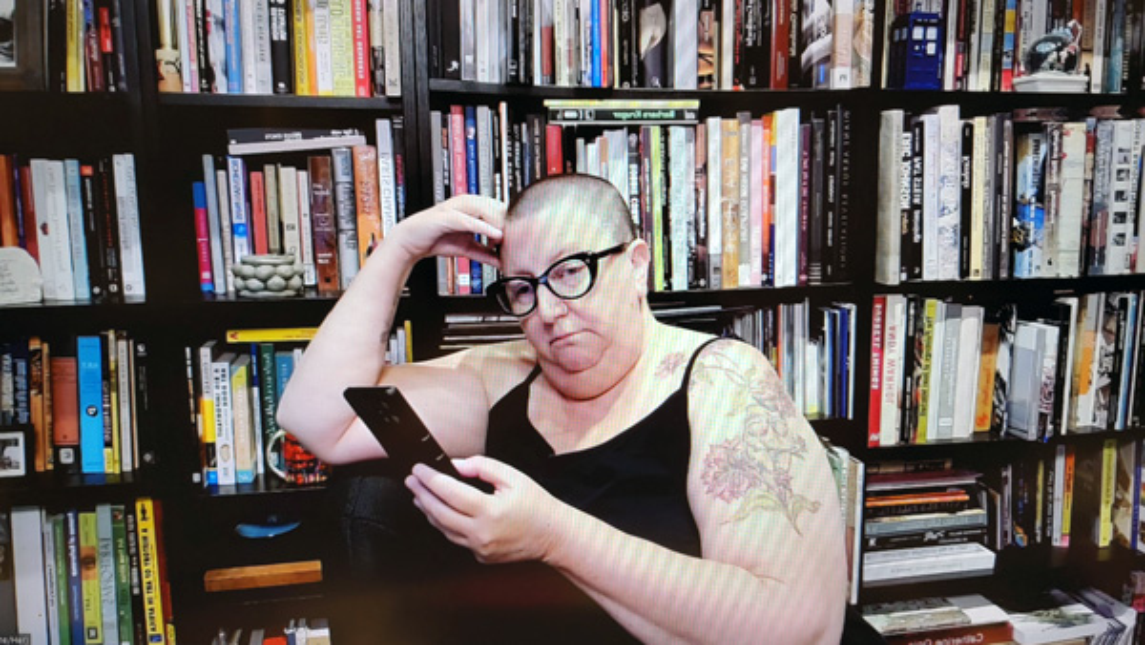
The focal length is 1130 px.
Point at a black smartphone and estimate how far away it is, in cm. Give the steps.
Pixel: (401, 430)
Edges: (346, 388), (491, 491)
Apparent size = √((491 - 346)² + (491 - 388)²) = 178 px
Real size ≈ 15.6 cm
Distance from the camera = focal length · real size / apparent size = 1130 · 15.6 / 178 = 99.0 cm
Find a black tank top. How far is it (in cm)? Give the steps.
Pixel: (611, 466)
Edges: (489, 426), (686, 491)
Apparent size = √((686 - 489)² + (491 - 426)²) = 207 px
Real size ≈ 20.1 cm
Distance from the camera = focal length · real size / apparent size = 1130 · 20.1 / 207 = 109.7 cm
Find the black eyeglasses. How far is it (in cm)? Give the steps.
Pixel: (556, 281)
Edges: (497, 302), (626, 245)
Apparent size = √((626 - 497)² + (302 - 245)²) = 141 px
Real size ≈ 13.7 cm
Distance from the camera = focal length · real size / apparent size = 1130 · 13.7 / 141 = 109.8 cm
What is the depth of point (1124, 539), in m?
1.598
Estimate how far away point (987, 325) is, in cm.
150.5
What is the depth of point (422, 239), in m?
1.161
